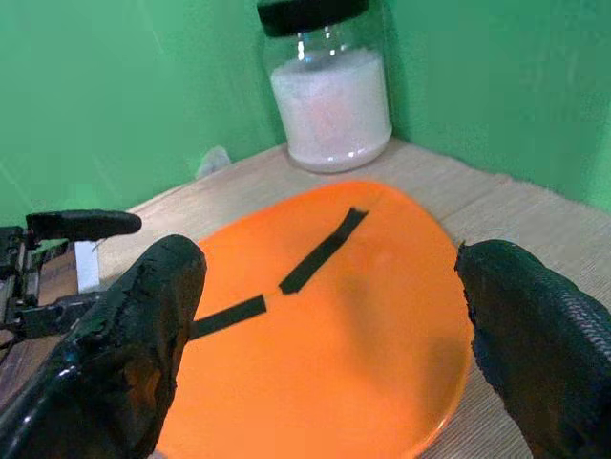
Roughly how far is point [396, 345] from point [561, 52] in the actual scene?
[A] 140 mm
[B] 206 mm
B
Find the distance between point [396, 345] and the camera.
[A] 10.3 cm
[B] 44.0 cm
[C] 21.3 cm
C
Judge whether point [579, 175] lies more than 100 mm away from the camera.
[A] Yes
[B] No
A
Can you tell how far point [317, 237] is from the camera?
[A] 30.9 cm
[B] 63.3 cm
A
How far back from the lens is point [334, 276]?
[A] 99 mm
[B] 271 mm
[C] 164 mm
B
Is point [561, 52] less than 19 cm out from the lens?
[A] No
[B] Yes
A
